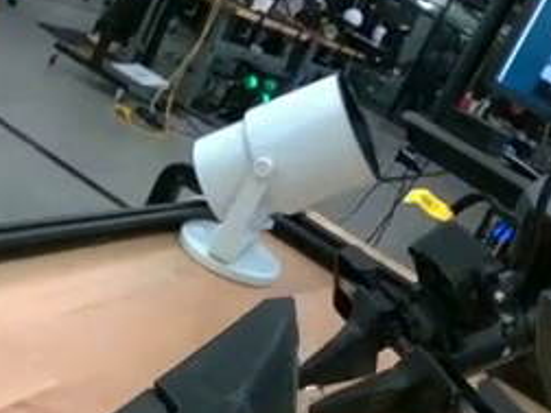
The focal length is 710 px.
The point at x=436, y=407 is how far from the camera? 41.4 cm
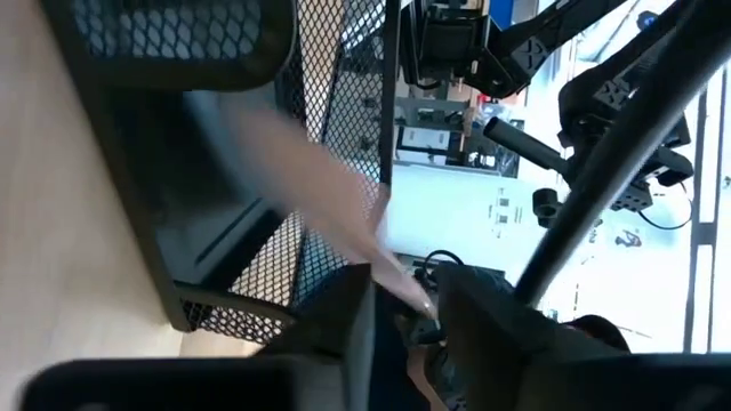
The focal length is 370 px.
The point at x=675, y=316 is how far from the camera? 218.1 cm
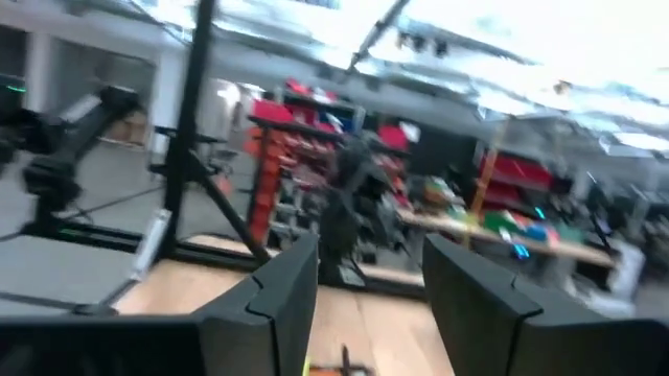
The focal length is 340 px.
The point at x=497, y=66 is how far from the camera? 462.0 cm
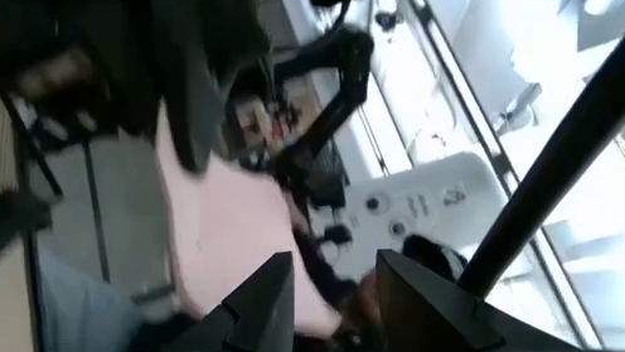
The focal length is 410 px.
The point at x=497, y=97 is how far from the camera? 294.4 cm
